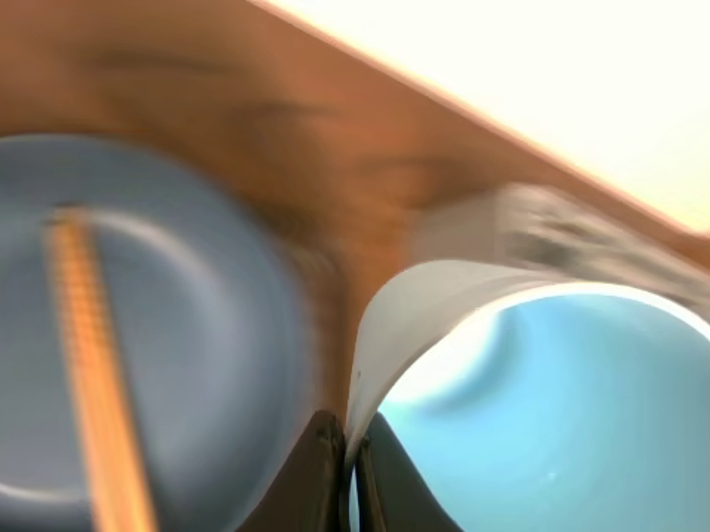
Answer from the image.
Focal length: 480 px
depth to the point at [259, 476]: 233 mm
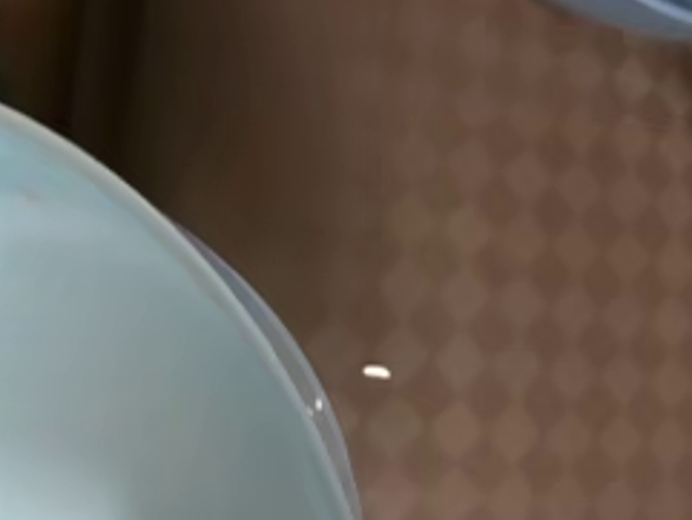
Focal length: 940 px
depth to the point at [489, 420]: 245 mm
